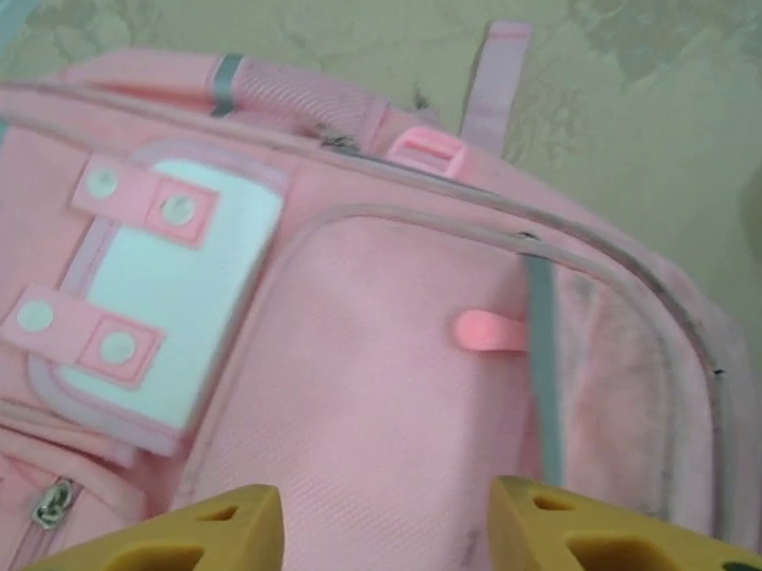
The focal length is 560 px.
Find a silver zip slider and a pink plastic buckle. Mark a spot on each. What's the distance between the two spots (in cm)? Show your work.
Silver zip slider: pixel (55, 504), depth: about 19.8 cm
Pink plastic buckle: pixel (433, 152), depth: about 25.9 cm
Offset across the image: about 20.0 cm
Depth offset = 25.9 - 19.8 = 6.1 cm
Straight-line distance = sqrt(offset across the image^2 + depth offset^2) = sqrt(20.0^2 + 6.1^2) = 20.9 cm
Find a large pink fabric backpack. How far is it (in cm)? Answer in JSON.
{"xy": [214, 275], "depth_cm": 21.8}
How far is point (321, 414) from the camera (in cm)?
18.7
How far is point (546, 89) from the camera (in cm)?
33.6
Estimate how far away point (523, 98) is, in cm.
33.5
